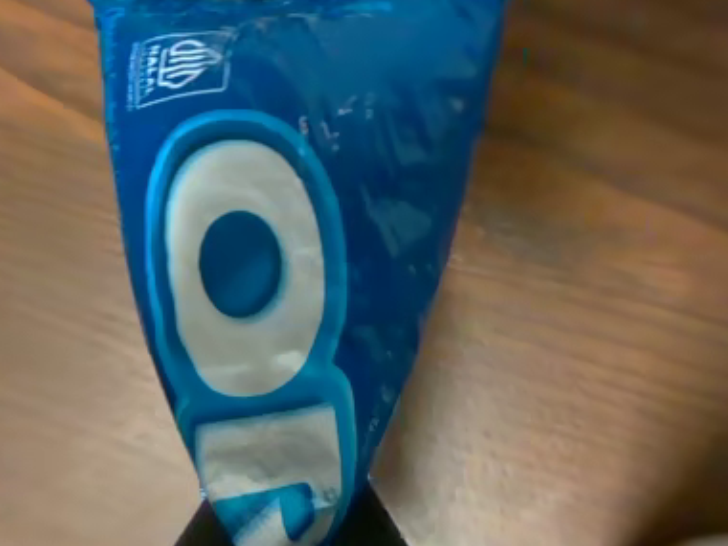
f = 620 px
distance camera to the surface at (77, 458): 0.159m.
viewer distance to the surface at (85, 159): 0.141m.
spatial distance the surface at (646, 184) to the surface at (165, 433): 0.126m.
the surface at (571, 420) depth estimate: 0.149m.
